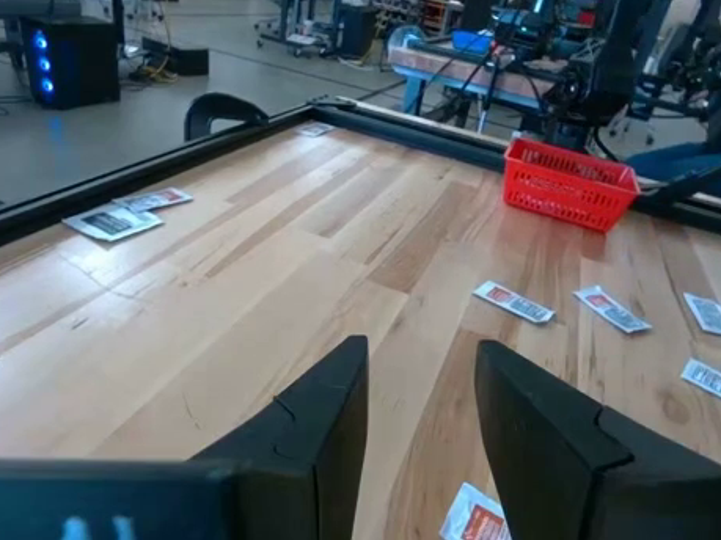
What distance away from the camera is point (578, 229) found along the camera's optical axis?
1.883ft

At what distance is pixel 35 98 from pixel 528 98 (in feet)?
9.28

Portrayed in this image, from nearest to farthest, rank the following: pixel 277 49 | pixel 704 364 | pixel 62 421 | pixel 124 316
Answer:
pixel 62 421 < pixel 124 316 < pixel 704 364 < pixel 277 49

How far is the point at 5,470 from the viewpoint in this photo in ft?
0.12

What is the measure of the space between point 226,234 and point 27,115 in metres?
2.97

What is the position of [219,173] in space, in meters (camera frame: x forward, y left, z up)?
(0.553, 0.150, 0.103)

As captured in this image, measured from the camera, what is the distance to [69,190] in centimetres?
44.0

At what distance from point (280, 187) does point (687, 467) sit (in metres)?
0.52

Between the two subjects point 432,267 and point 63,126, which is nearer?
point 432,267

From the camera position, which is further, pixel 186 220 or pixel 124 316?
pixel 186 220

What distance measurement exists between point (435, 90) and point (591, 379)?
1628 mm

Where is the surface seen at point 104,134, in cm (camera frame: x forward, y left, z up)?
(270.0, 132.4, 70.3)

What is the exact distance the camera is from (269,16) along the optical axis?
4.94 metres

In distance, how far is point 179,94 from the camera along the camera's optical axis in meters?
3.52

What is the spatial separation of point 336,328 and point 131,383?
0.13 meters

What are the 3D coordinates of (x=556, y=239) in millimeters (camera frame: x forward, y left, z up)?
(541, -213, 33)

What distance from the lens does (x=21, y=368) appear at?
0.29m

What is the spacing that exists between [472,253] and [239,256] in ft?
0.70

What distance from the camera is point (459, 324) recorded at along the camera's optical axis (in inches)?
14.87

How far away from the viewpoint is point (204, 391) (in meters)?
0.29

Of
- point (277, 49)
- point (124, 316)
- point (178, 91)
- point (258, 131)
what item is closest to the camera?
point (124, 316)

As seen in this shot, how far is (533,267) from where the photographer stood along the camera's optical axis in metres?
0.48

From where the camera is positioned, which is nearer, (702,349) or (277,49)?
(702,349)
